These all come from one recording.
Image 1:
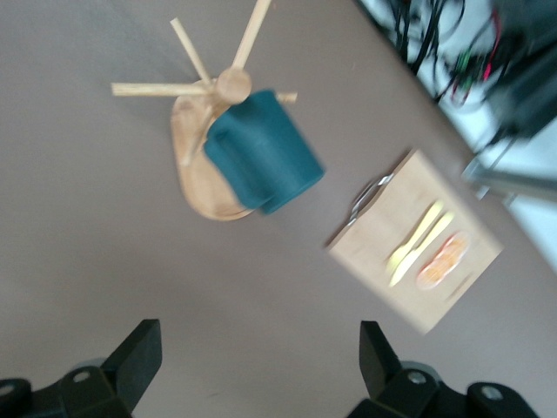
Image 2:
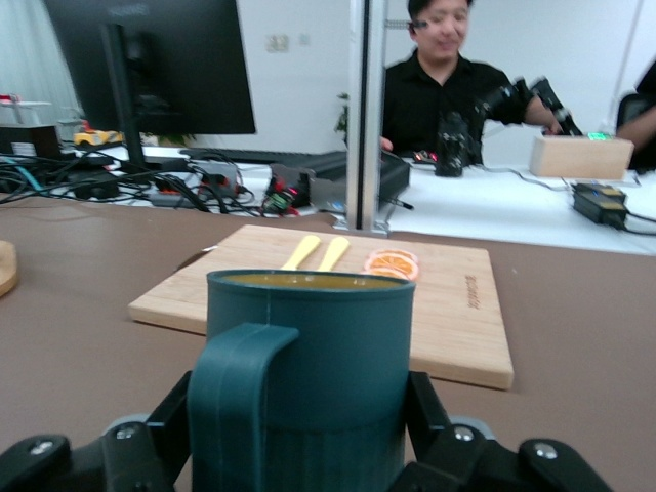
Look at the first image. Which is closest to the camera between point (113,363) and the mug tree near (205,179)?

point (113,363)

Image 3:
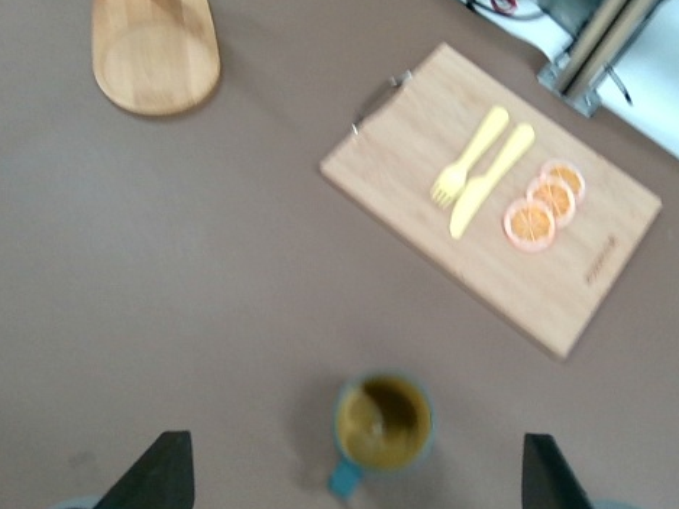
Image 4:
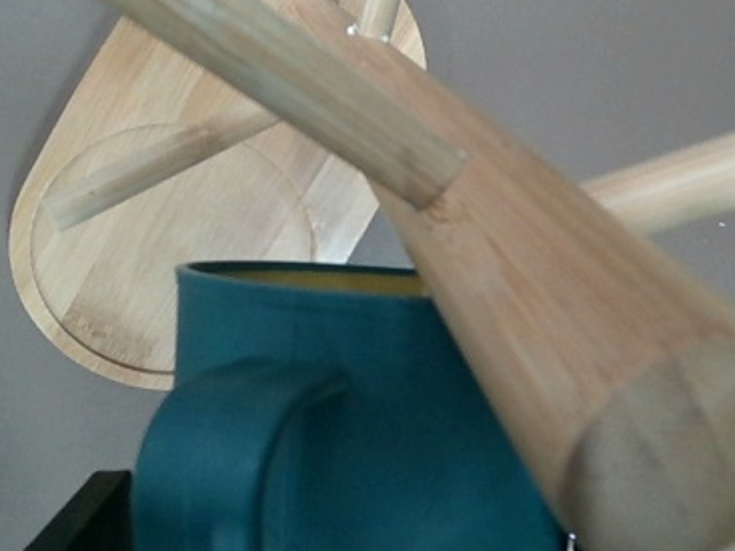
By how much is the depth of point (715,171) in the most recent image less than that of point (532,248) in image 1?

67.6 cm

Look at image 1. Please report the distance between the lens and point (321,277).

64.0 cm

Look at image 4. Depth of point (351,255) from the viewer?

37.0 cm

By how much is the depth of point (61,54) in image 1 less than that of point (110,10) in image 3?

23.7 cm

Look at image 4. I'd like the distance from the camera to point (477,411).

11.5 cm

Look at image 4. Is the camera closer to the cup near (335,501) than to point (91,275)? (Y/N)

Y

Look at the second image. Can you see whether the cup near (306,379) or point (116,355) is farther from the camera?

point (116,355)

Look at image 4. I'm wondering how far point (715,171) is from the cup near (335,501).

6.8 cm

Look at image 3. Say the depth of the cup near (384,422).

52.6 cm

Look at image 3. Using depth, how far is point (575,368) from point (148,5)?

64.2 cm

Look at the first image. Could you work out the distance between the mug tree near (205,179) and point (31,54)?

27.4 cm

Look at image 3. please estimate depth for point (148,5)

68.7 cm

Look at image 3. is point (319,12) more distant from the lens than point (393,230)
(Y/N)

Y

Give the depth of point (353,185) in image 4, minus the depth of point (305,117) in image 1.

-20.7 cm

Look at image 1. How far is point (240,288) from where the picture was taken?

60.1 cm

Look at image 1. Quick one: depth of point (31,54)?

43.6 cm

